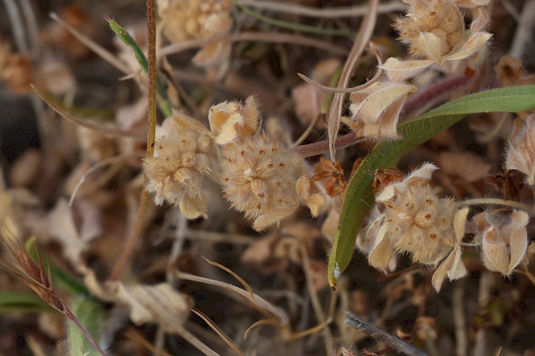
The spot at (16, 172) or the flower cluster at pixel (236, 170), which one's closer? the flower cluster at pixel (236, 170)
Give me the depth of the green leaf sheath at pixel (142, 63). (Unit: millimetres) 102 millimeters
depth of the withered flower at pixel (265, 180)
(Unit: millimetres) 89 millimeters
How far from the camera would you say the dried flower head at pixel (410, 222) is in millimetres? 88 millimeters
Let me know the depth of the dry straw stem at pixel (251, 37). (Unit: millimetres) 119 millimeters
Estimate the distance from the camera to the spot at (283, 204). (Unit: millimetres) 91 millimeters
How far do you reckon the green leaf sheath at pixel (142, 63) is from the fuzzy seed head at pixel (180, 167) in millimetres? 20 millimeters
